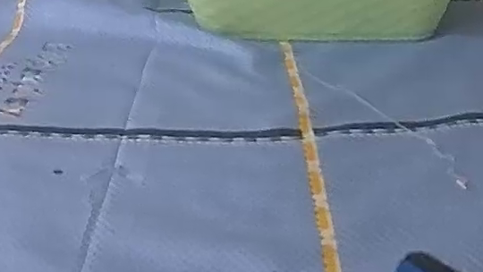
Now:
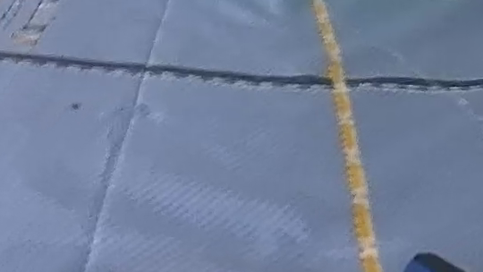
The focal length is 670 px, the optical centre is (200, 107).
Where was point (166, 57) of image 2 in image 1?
[144, 121]
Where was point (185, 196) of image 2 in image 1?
[163, 248]
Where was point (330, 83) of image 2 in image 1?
[299, 134]
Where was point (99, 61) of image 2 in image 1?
[81, 128]
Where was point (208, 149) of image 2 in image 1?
[184, 204]
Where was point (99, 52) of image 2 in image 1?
[81, 119]
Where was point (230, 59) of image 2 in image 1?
[204, 118]
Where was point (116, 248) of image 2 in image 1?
out of view
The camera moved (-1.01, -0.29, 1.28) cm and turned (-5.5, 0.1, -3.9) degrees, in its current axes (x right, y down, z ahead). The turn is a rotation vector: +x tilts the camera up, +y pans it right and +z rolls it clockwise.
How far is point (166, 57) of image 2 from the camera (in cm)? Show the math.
Same point in image 1: (144, 121)
Lens distortion: small
With the camera's turn undone = (144, 121) rotated by (5.5, -0.1, 3.9) degrees = (144, 53)
Parallax in x = 144 - 166 = -22 px
Pixels from centre = 144 - 200 = -56 px
Depth = (focal length * move right - pixels from centre * move ahead) / parallax = (670 * (-1.01) - (-56) * 1.28) / (-22) = (-676.7 - (-71.68)) / (-22) = -605.02 / (-22) = 27.5 cm
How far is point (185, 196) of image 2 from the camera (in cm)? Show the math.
Same point in image 1: (163, 248)
Lens distortion: small
With the camera's turn undone = (163, 248) rotated by (5.5, -0.1, 3.9) degrees = (155, 179)
Parallax in x = 155 - 185 = -30 px
Pixels from centre = 155 - 200 = -45 px
Depth = (focal length * move right - pixels from centre * move ahead) / parallax = (670 * (-1.01) - (-45) * 1.28) / (-30) = (-676.7 - (-57.6)) / (-30) = -619.1 / (-30) = 20.6 cm
